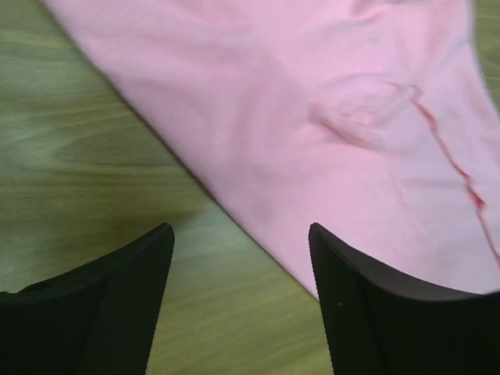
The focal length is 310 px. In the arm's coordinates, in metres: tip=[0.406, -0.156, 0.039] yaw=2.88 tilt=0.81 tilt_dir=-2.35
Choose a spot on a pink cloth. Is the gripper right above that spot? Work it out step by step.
Pink cloth: pixel (342, 115)
Where the gripper would land: (213, 207)
Error right in the picture ≈ 0.094 m
Error up in the picture ≈ 0.054 m
Picture right, in the arm's axes = (cos(yaw), sin(yaw)) = (cos(2.88), sin(2.88)) = (-0.966, 0.259)
Picture up, in the arm's axes = (-sin(yaw), cos(yaw)) = (-0.259, -0.966)
Move = error right * picture right + error up * picture up = 0.094 * (-0.966, 0.259) + 0.054 * (-0.259, -0.966) = (-0.105, -0.028) m
Target = tip + move = (0.406, -0.156) + (-0.105, -0.028) = (0.301, -0.184) m
Distance to move = sqrt((-0.105)^2 + (-0.028)^2) = 0.109 m
Lined up (within 0.02 m)? 0.109 >= 0.02, so no
